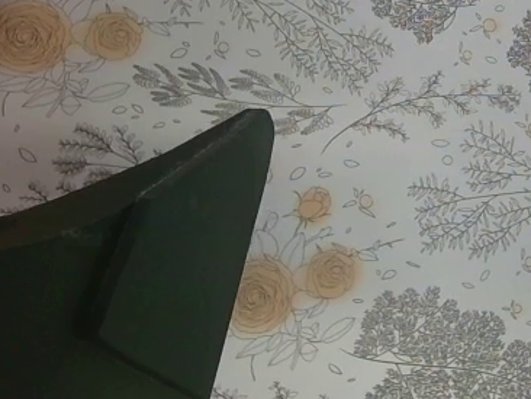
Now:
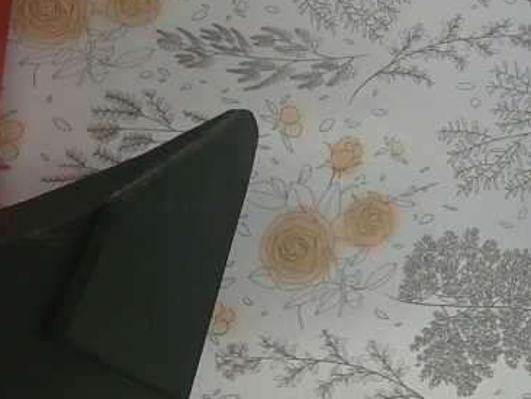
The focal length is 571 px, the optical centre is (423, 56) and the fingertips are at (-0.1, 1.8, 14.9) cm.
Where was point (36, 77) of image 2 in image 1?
[6, 105]
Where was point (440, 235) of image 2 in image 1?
[401, 292]
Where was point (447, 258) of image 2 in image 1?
[406, 316]
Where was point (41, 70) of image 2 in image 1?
[11, 98]
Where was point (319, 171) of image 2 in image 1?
[286, 220]
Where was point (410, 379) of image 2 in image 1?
out of view
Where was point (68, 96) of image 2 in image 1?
[37, 127]
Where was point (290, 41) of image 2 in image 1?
[269, 86]
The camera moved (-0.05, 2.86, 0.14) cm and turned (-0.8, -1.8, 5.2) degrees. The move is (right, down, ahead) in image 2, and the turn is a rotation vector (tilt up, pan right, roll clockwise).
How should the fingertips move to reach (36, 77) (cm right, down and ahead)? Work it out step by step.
Match in image 1: (6, 105)
Lens distortion: small
Corrected for the turn = (6, 105) rotated by (0.8, 1.8, -5.2) degrees = (39, 132)
Disparity in y = 132 - 77 = 55 px
Pixels from centre = 132 - 56 = 76 px
Depth = (focal length * move down - pixels from centre * move ahead) / disparity = (571 * 2.86 - 76 * 0.14) / 55 = (1633.06 - 10.64) / 55 = 1622.42 / 55 = 29.5 cm
Right of the camera ~ -20.3 cm
Down from the camera ~ 1.1 cm
From the fingertips = (right, down, depth) - fingertips = (-20.3, 1.1, 29.5) - (-0.1, 1.8, 14.9) = (-20.2, -0.7, 14.6) cm
Would closing now pinch that exact spot? no
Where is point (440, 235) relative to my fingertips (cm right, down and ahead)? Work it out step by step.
Match in image 1: (401, 292)
Lens distortion: small
Corrected for the turn = (401, 292) rotated by (0.8, 1.8, -5.2) degrees = (440, 283)
Disparity in y = 283 - 235 = 48 px
Pixels from centre = 283 - 56 = 227 px
Depth = (focal length * move down - pixels from centre * move ahead) / disparity = (571 * 2.86 - 227 * 0.14) / 48 = (1633.06 - 31.78) / 48 = 1601.28 / 48 = 33.4 cm
Right of the camera = (x - centre x) * depth / focal length = (440 - 423) * 33.4 / 571 = 1.0 cm
Down from the camera = (y - centre y) * depth / focal length = (235 - 56) * 33.4 / 571 = 10.5 cm
From the fingertips = (right, down, depth) - fingertips = (1.0, 10.5, 33.4) - (-0.1, 1.8, 14.9) = (1.1, 8.7, 18.5) cm
Would closing now pinch that exact spot? no
